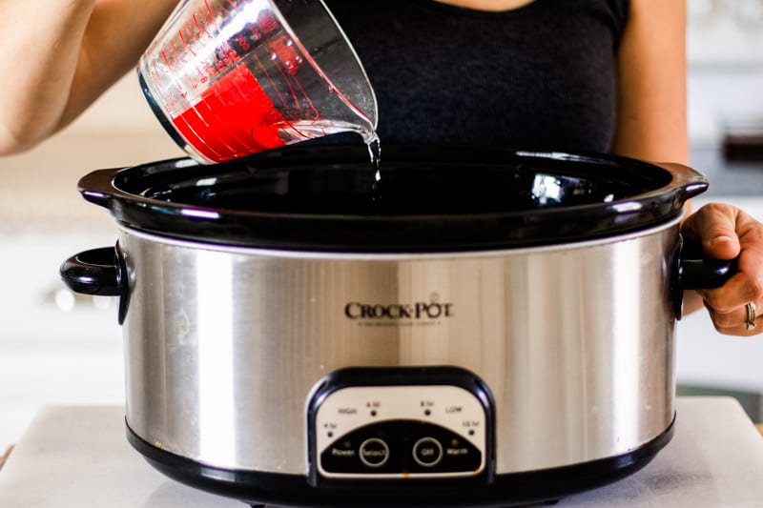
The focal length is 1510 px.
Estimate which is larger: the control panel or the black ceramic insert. The black ceramic insert.
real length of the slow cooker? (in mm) ~392 mm.
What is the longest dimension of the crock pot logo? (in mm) ~63 mm.
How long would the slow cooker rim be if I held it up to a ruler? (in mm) ~355 mm.
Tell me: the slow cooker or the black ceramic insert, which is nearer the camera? The slow cooker.
